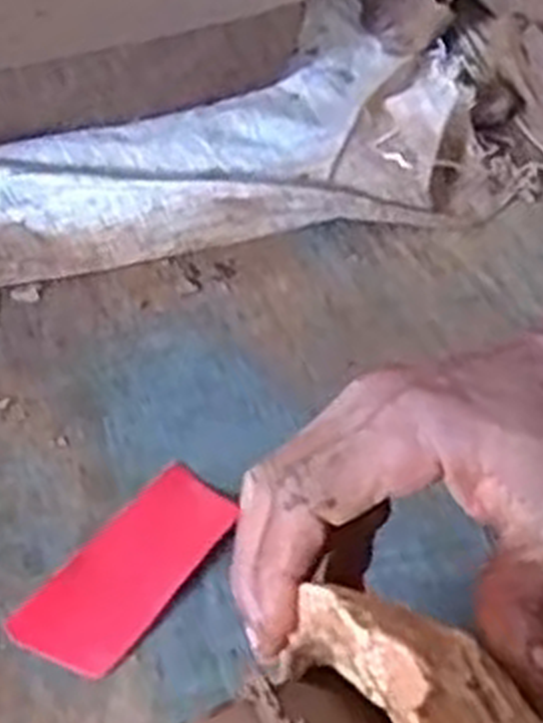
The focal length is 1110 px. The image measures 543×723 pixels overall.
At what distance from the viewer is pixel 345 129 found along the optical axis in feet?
2.184

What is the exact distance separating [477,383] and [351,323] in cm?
23.7

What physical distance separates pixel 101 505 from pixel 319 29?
1.261 feet

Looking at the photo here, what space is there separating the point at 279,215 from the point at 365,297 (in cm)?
7.1

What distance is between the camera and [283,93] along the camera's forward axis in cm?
70.8

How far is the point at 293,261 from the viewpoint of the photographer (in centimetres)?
63.3

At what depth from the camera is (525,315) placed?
2.054ft

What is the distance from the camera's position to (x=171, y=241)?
623mm

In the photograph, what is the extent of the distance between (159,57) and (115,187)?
8.9 cm

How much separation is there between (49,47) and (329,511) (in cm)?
37.8

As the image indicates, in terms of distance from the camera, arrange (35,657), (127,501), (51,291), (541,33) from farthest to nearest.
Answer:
(541,33), (51,291), (127,501), (35,657)

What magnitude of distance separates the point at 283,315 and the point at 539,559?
0.283 meters

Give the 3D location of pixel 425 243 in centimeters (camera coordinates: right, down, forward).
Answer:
(8.8, -6.9, 64.7)

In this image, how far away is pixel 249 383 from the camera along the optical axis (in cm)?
58.0

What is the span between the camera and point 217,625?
50.1 centimetres

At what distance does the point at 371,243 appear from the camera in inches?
25.45

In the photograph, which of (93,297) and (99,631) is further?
(93,297)

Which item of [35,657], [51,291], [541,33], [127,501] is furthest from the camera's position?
[541,33]

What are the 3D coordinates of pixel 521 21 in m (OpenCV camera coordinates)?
(0.158, -0.215, 0.698)

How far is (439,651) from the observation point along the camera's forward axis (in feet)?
0.972

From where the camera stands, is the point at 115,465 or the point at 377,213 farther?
the point at 377,213

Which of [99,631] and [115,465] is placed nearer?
[99,631]

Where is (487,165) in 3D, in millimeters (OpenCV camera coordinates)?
(131, -119, 677)
